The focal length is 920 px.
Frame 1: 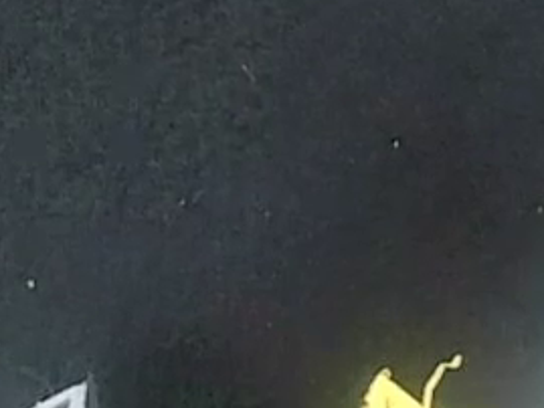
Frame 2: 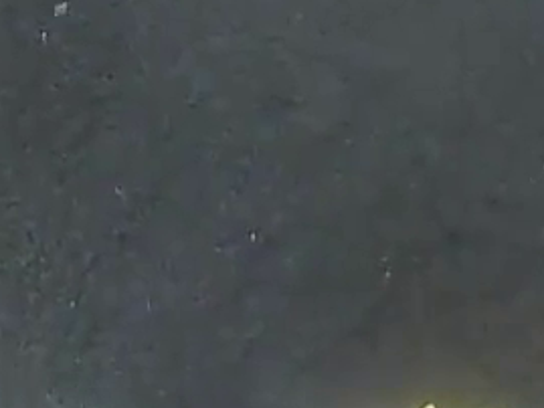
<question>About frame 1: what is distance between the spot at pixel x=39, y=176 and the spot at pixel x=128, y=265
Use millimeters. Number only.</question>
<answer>25</answer>
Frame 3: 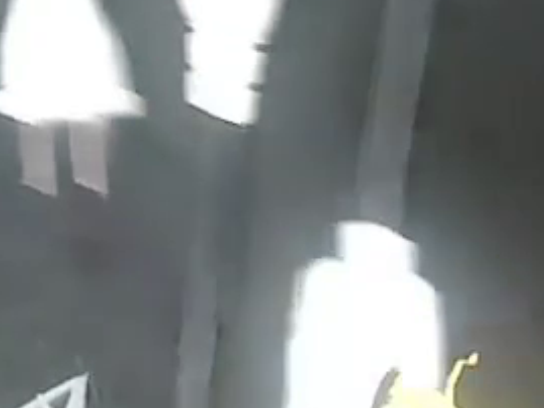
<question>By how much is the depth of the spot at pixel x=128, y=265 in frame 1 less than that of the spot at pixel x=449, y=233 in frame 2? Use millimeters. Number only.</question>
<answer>58</answer>
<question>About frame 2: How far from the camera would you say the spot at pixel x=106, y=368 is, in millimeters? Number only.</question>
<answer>195</answer>
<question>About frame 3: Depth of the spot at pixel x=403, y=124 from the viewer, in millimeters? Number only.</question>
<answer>190</answer>
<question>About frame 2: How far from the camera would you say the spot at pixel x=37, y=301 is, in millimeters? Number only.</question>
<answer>199</answer>
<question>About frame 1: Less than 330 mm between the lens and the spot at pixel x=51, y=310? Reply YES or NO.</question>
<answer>YES</answer>
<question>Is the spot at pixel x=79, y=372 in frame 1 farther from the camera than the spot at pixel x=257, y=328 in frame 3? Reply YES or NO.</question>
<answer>NO</answer>
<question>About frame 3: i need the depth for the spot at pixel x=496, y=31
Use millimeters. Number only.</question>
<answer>188</answer>
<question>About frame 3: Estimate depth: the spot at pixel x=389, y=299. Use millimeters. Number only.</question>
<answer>185</answer>
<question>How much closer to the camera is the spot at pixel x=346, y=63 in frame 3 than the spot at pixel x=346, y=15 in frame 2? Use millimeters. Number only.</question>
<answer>76</answer>
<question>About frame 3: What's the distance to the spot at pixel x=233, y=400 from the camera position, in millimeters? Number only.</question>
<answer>195</answer>
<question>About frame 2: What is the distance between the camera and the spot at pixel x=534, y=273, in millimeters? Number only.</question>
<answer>232</answer>
